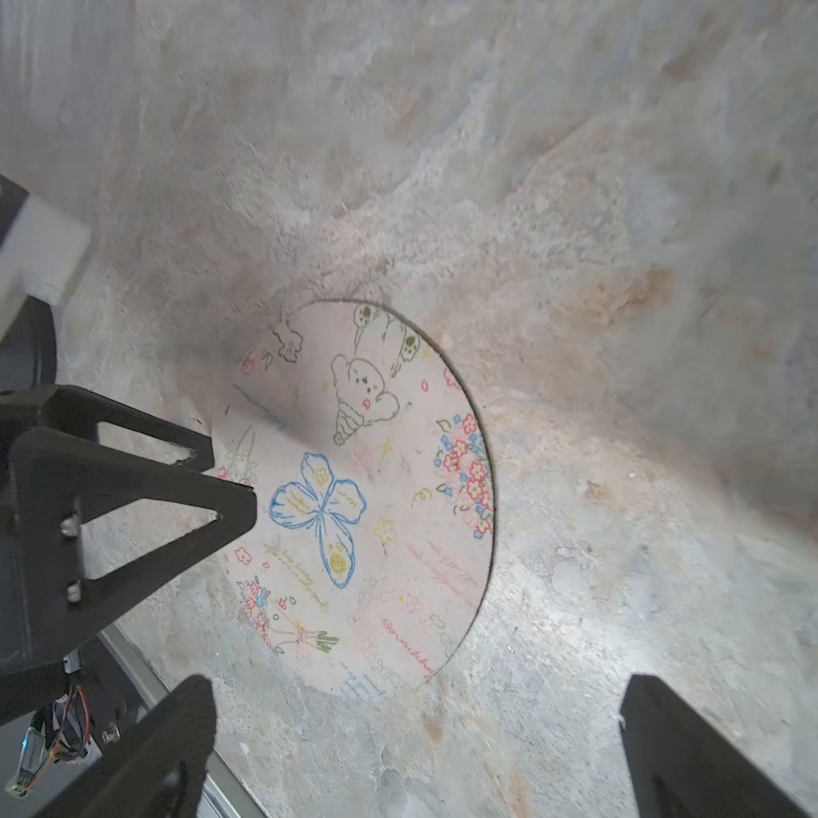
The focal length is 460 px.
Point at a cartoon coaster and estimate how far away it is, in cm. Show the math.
Location: (348, 430)
Edges: (339, 302), (372, 698)
Span in the image = sqrt((372 - 339)^2 + (698 - 302)^2) = 397 px
Actual span ≈ 17.8 cm
Distance from the camera = focal length * actual span / span in the image = 460 * 17.8 / 397 = 20.6 cm
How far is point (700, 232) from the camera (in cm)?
13.7
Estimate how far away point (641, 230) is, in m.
0.145
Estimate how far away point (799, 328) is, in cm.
12.6
